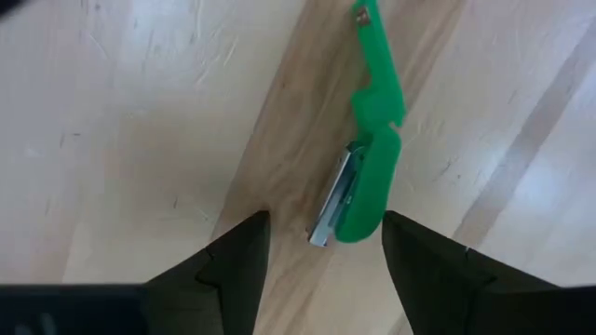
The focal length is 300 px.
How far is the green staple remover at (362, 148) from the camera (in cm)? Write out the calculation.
True size ≈ 6.7 cm
Opposite edges: (345, 242), (385, 32)
Size in pixels = √((385 − 345)² + (242 − 32)²) = 214 px
Distance from the camera = focal length × true size ÷ size in pixels = 300 × 6.7 ÷ 214 = 9.4 cm
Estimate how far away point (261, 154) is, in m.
0.10
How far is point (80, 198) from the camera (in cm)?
9.4
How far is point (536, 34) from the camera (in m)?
0.10
